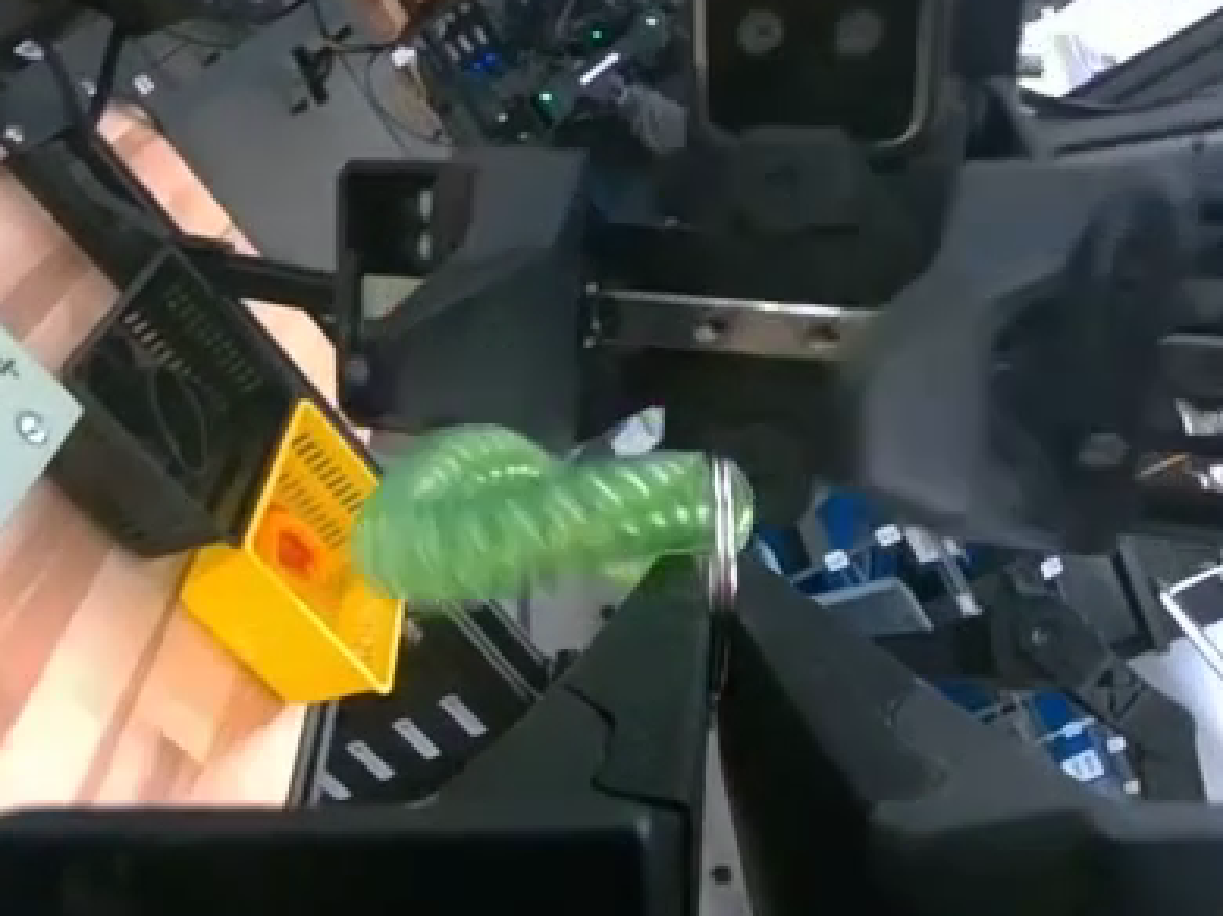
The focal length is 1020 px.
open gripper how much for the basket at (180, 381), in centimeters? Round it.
11
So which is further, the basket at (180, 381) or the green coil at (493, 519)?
basket
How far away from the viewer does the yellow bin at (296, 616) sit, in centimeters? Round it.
50
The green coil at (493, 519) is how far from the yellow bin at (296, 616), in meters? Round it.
0.43
